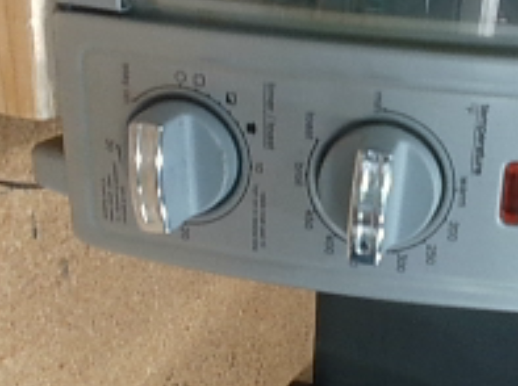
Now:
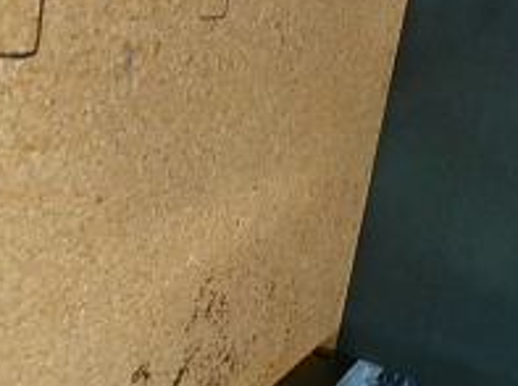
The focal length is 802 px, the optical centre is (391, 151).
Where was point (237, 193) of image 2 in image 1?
[182, 308]
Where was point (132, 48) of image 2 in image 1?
[67, 260]
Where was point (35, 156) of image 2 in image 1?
[7, 361]
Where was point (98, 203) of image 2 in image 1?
[61, 368]
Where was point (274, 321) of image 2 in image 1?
[241, 381]
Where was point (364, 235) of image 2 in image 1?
hidden
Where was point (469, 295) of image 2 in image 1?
[411, 325]
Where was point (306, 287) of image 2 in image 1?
[268, 344]
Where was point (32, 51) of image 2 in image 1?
out of view
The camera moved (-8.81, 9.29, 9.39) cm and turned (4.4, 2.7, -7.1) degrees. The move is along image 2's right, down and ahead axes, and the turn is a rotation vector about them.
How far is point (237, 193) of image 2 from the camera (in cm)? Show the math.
In image 1: (182, 308)
Lens distortion: small
Without the rotation = (182, 308) rotated by (-4.4, -2.7, 7.1) degrees = (115, 345)
Disparity in y = 345 - 193 = 152 px
Pixels from centre = 345 - 151 = 194 px
Depth = (focal length × move down - pixels from centre × move ahead) / disparity = (802 × 9.29 - 194 × 9.39) / 152 = (7450.58 - 1821.66) / 152 = 5628.92 / 152 = 37.0 cm
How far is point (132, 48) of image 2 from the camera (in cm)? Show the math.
In image 1: (67, 260)
Lens distortion: small
Without the rotation = (67, 260) rotated by (-4.4, -2.7, 7.1) degrees = (3, 281)
Disparity in y = 281 - 48 = 233 px
Pixels from centre = 281 - 151 = 130 px
Depth = (focal length × move down - pixels from centre × move ahead) / disparity = (802 × 9.29 - 130 × 9.39) / 233 = (7450.58 - 1220.7) / 233 = 6229.88 / 233 = 26.7 cm
